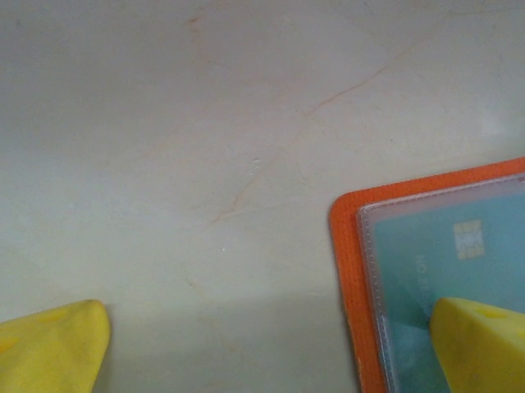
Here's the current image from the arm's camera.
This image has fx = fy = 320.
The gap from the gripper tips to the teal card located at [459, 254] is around 6.2 centimeters.
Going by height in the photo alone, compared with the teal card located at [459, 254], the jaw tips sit lower.
